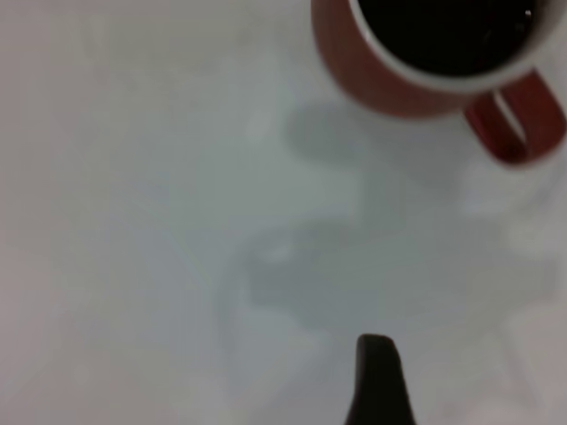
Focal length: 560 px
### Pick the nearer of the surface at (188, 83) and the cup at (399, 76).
The cup at (399, 76).

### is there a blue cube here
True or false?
False.

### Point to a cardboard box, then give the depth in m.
Not in this picture.

